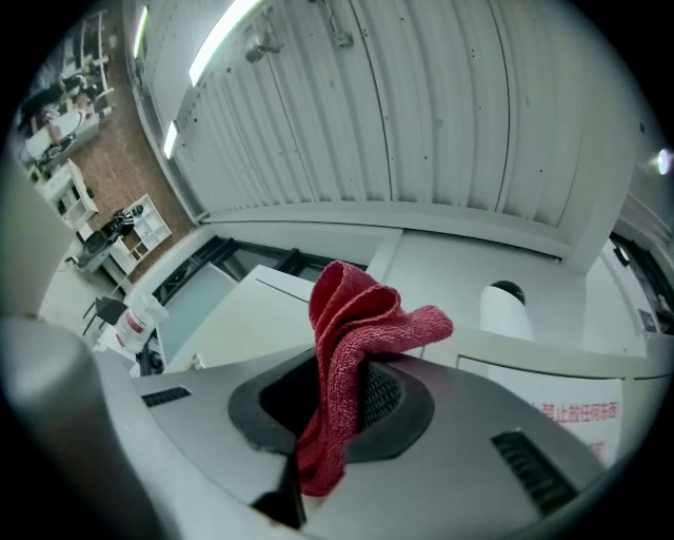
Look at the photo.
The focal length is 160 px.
closest between the surface at x=331, y=178 and the surface at x=226, y=250: The surface at x=331, y=178
closer one (the surface at x=277, y=175, the surface at x=361, y=284): The surface at x=361, y=284
the surface at x=275, y=301 camera range: 0.21m
camera depth of the surface at x=376, y=348: 0.08m
